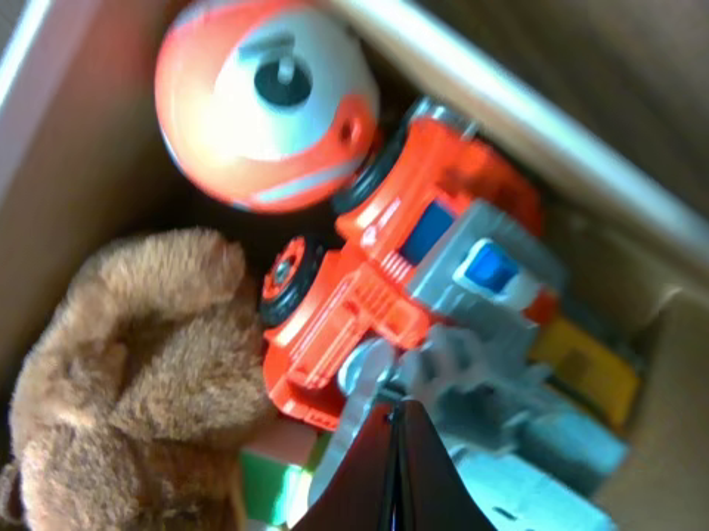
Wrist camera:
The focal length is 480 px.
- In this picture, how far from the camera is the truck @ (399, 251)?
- 12.4 cm
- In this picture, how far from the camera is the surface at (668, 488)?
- 12.2 cm
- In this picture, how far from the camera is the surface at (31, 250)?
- 13.4 cm
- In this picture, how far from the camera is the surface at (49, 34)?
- 9.8 cm
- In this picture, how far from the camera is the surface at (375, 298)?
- 12.5 cm
